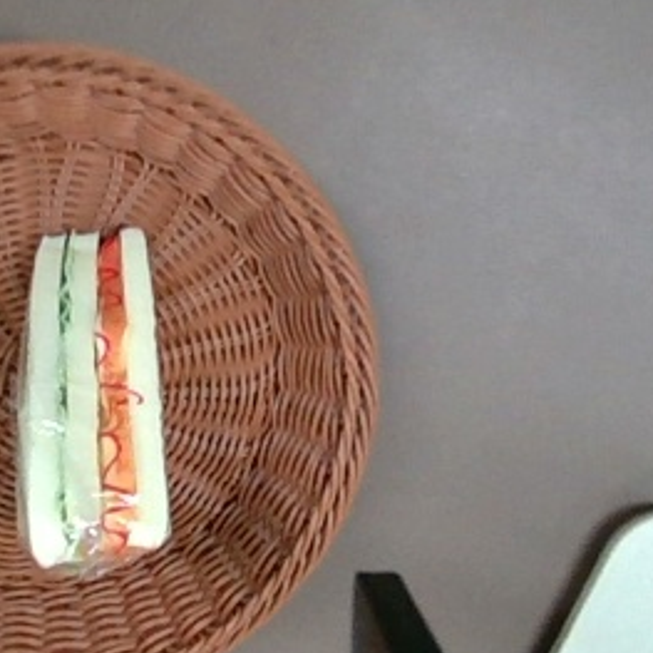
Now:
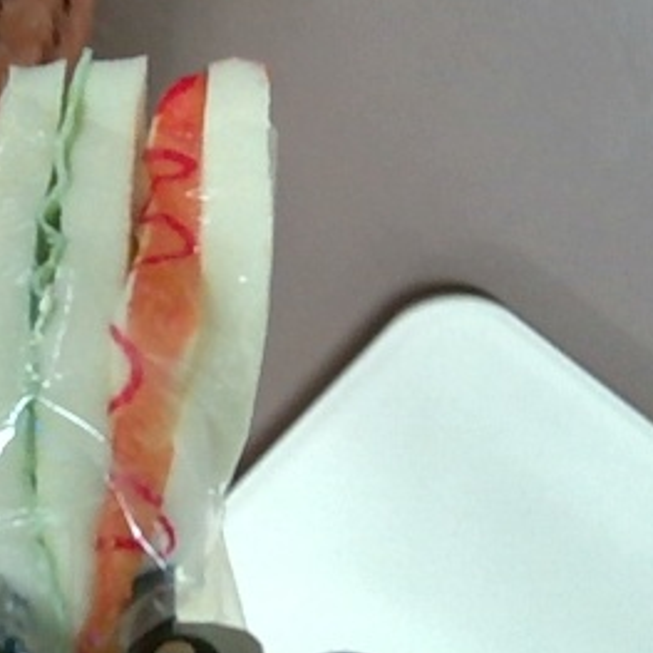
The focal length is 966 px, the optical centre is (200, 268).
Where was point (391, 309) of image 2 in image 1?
[599, 541]
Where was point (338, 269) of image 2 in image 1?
[553, 523]
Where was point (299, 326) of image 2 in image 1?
[533, 576]
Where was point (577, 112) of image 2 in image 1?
out of view
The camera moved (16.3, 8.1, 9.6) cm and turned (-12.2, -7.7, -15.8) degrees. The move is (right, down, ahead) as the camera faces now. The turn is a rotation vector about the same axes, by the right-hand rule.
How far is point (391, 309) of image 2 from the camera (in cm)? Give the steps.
In image 1: (599, 541)
Lens distortion: small
With the camera's turn undone = (599, 541) rotated by (12.2, 7.7, 15.8) degrees = (670, 456)
Disparity in x = 670 - 391 = 279 px
Pixels from centre = 670 - 200 = 470 px
Depth = (focal length * move right - pixels from centre * move ahead) / disparity = (966 * 16.3 - 470 * 9.6) / 279 = (15745.8 - 4512) / 279 = 11233.8 / 279 = 40.3 cm
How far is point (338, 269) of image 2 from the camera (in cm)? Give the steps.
In image 1: (553, 523)
Lens distortion: small
With the camera's turn undone = (553, 523) rotated by (12.2, 7.7, 15.8) degrees = (630, 426)
Disparity in x = 630 - 338 = 292 px
Pixels from centre = 630 - 200 = 430 px
Depth = (focal length * move right - pixels from centre * move ahead) / disparity = (966 * 16.3 - 430 * 9.6) / 292 = (15745.8 - 4128) / 292 = 11617.8 / 292 = 39.8 cm
